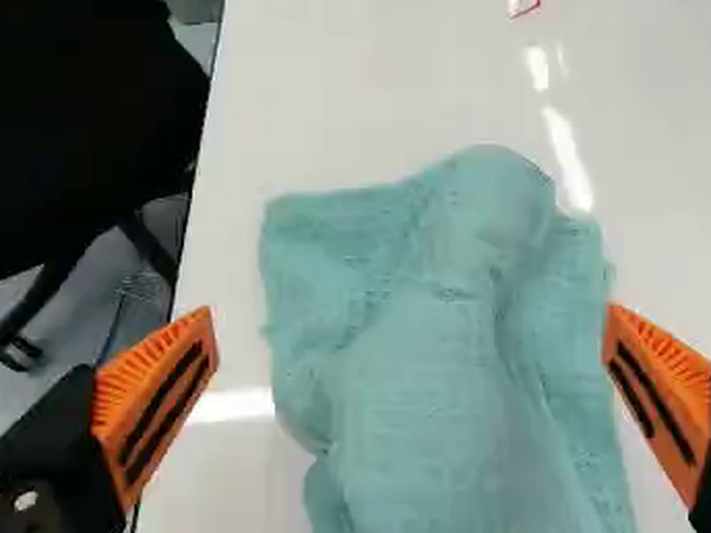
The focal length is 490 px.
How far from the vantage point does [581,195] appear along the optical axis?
27.2cm

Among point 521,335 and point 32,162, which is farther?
point 32,162

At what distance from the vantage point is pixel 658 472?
0.683 ft

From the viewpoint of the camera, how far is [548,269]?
0.24 m

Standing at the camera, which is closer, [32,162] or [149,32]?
[32,162]

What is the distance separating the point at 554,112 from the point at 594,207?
0.07m

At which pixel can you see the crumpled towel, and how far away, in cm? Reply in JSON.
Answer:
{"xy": [453, 377], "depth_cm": 17.6}

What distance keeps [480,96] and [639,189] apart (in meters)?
0.12

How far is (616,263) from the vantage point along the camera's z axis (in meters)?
0.25

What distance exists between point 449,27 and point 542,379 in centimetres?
26.4

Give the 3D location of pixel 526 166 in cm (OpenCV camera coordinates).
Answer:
(8.3, -4.9, 23.0)

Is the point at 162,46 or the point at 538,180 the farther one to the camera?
the point at 162,46

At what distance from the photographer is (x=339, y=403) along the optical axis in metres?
0.18

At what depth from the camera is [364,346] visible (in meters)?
0.19

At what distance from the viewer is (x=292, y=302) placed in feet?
0.81

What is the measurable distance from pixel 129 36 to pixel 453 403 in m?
0.78

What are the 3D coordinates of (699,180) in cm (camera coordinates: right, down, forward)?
(20.4, -5.0, 26.9)

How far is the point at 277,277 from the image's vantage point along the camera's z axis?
0.25 metres
